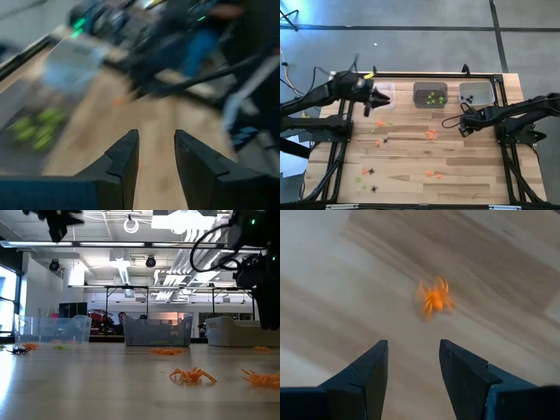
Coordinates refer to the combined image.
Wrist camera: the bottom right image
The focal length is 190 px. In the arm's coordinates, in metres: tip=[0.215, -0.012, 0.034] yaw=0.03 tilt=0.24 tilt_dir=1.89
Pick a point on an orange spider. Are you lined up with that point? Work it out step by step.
Orange spider: pixel (434, 297)
Where the gripper would land: (414, 329)
Offset right in the image ≈ 0.016 m
Offset up in the image ≈ 0.027 m
Image right, in the arm's axes = (cos(yaw), sin(yaw)) = (cos(0.03), sin(0.03)) = (1.000, 0.030)
Image up, in the arm's axes = (-sin(yaw), cos(yaw)) = (-0.030, 1.000)
Move = offset right × image right + offset up × image up = 0.016 × (1.000, 0.030) + 0.027 × (-0.030, 1.000) = (0.015, 0.027) m
Goal = tip + move = (0.215, -0.012) + (0.015, 0.027) = (0.230, 0.015) m
Length of the move = √(0.015² + 0.027²) = 0.031 m
Lined up (within 0.02 m)? 0.031 ≥ 0.02, so no
